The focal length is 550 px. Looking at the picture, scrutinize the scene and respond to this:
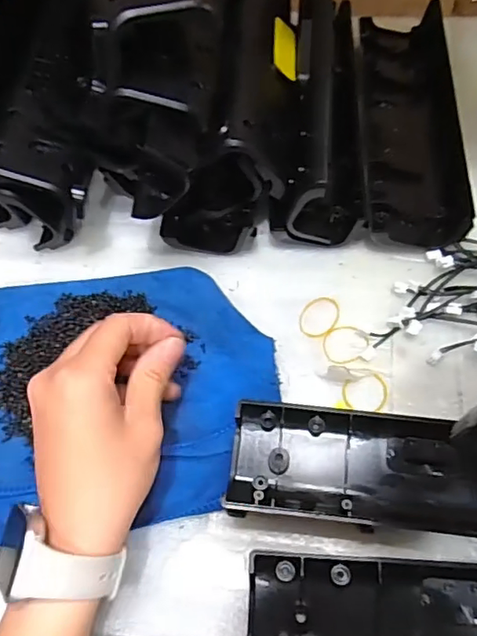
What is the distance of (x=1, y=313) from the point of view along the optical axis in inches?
15.60

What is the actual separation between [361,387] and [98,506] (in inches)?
7.29

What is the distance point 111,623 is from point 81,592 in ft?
0.214

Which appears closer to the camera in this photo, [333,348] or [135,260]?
[333,348]

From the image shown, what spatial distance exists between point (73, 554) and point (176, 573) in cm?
8.2

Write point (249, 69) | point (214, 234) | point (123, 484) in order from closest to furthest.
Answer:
point (123, 484)
point (249, 69)
point (214, 234)

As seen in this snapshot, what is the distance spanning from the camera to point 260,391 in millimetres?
349

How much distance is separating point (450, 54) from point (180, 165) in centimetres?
27.2

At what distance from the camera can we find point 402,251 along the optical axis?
40.3cm

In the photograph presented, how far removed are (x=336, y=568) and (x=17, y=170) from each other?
0.304 m

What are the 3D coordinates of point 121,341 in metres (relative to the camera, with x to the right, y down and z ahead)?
(-0.059, 0.012, 0.275)

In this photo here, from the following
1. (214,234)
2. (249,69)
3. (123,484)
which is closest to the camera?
(123,484)

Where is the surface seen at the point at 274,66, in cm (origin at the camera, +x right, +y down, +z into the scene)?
(2.6, -18.0, 40.1)

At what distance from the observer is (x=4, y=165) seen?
0.344 m

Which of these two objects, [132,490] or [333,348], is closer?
[132,490]

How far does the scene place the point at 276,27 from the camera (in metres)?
0.421

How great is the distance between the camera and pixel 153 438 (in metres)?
0.274

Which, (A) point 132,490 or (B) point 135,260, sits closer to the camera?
(A) point 132,490

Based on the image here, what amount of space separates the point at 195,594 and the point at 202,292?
192mm

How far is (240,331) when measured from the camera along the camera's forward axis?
14.16 inches

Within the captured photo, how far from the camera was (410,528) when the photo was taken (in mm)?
307

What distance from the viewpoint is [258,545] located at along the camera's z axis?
31.2cm

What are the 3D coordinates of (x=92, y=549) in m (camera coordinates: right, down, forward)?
(-0.069, 0.109, 0.251)
